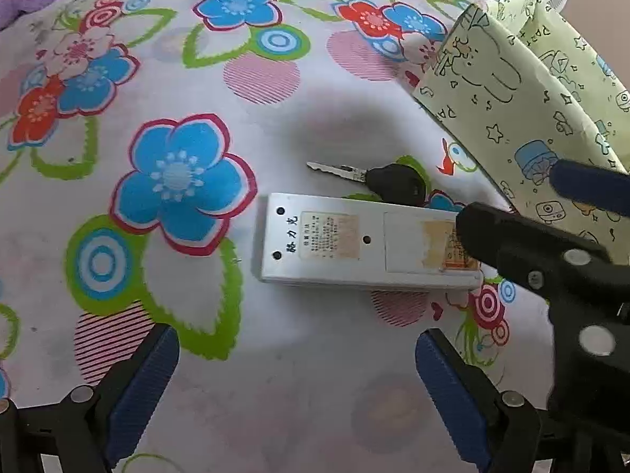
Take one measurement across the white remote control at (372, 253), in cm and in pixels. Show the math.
True size ≈ 4.4 cm
Opposite edges: (370, 288), (376, 202)
Apparent size = √((376 − 370)² + (288 − 202)²) = 86 px
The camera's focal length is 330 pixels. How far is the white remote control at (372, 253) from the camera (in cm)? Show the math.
Depth = focal length × true size / apparent size = 330 × 4.4 / 86 = 16.9 cm
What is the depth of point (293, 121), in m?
0.201
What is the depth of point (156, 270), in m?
0.163
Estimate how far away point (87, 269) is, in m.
0.157
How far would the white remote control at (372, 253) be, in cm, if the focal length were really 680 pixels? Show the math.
Depth = focal length × true size / apparent size = 680 × 4.4 / 86 = 34.8 cm
